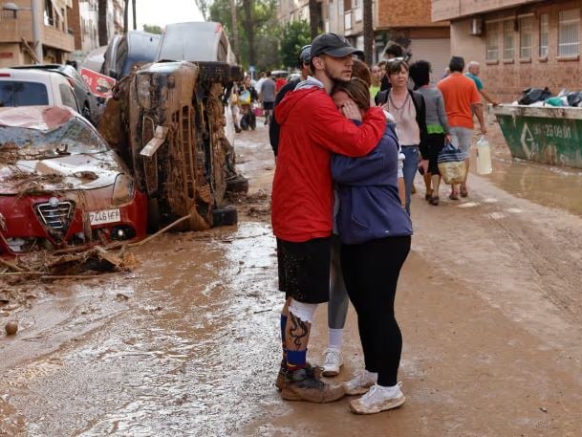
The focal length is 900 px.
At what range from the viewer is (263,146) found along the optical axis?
22.2m

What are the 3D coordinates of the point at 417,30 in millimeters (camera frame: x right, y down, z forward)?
(5585, -8336, 40002)

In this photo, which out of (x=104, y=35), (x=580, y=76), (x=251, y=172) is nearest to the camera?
(x=251, y=172)

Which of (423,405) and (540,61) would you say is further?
(540,61)

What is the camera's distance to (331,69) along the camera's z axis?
4478mm

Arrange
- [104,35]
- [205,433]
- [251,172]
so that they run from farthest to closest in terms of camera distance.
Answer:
[104,35], [251,172], [205,433]

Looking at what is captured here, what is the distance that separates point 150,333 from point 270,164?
455 inches

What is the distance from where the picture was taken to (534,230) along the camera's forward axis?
937 cm

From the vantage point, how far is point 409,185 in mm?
8655

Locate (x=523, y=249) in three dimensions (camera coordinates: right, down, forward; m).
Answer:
(2.18, 0.29, 8.50)

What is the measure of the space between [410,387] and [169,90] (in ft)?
17.9

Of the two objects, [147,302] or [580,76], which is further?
[580,76]

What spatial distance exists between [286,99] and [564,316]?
283 centimetres

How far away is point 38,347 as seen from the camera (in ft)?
19.1

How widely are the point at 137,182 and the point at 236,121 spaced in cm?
1767

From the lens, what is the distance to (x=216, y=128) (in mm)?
10183

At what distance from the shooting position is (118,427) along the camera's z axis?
4417 mm

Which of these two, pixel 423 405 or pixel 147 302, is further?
pixel 147 302

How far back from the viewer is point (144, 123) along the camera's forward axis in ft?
31.3

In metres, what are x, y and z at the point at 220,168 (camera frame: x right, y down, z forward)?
(-0.81, -0.57, 10.29)

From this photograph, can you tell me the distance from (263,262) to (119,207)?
1.61 m

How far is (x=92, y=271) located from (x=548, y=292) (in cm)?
389

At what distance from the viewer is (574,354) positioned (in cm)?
534
